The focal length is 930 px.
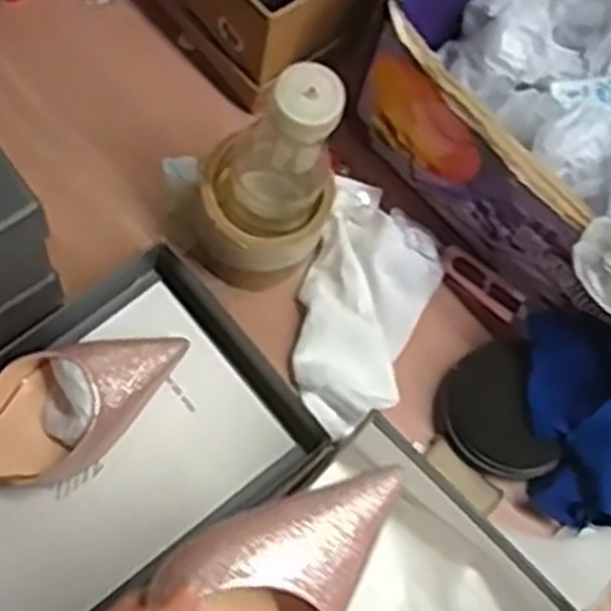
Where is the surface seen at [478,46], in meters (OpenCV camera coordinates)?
(0.110, -0.167, 0.653)

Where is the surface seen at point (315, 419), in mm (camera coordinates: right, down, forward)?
(5, 80, 652)

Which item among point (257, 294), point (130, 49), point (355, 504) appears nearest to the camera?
point (355, 504)

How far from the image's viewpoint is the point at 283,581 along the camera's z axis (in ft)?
1.39

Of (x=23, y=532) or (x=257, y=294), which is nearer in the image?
(x=23, y=532)

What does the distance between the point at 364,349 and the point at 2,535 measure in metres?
0.28

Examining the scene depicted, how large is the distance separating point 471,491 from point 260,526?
255mm

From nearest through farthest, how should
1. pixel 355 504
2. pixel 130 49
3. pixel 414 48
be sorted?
pixel 355 504
pixel 414 48
pixel 130 49

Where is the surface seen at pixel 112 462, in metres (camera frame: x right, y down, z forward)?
(-0.133, 0.108, 0.624)

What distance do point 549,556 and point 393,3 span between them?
0.37 meters

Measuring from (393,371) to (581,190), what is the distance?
0.17 metres

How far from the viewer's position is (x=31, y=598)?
590mm

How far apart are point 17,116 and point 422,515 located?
398mm

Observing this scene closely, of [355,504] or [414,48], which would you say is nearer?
[355,504]

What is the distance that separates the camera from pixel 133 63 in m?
0.76

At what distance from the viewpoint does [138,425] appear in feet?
2.08

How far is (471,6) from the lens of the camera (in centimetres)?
68.1

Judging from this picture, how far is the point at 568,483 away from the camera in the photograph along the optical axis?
2.091 feet

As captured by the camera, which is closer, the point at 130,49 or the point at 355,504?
the point at 355,504

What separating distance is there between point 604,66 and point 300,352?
0.914 ft

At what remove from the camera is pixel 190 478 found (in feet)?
2.12

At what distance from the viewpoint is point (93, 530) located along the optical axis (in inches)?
24.17

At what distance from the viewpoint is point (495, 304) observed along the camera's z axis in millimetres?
695
